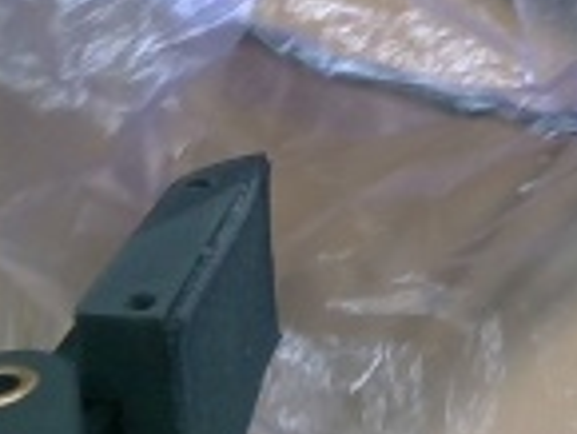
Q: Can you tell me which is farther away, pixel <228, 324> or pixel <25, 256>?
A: pixel <25, 256>
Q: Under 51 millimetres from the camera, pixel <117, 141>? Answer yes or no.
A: no
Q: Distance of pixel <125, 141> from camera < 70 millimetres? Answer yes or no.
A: no
